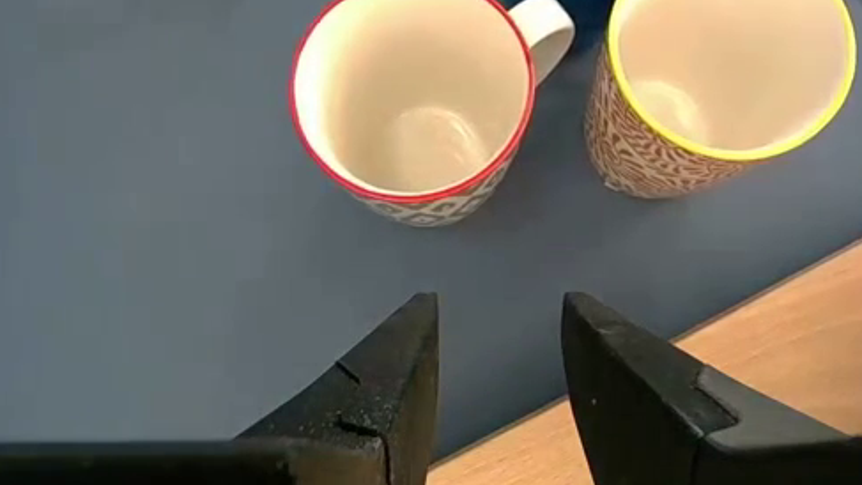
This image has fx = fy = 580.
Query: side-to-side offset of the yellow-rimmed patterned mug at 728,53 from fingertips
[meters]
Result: 0.105 right
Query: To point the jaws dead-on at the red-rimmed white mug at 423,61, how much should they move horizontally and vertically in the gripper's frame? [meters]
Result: 0.028 left; 0.036 up
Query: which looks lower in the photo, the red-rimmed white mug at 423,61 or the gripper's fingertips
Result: the gripper's fingertips
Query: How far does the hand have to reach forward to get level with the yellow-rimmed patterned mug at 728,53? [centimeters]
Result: 16.6
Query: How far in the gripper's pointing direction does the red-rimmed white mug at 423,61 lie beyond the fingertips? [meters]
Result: 0.164
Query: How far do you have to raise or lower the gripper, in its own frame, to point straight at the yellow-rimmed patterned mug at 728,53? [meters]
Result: 0.040 up
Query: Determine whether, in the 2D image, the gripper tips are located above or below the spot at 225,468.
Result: above
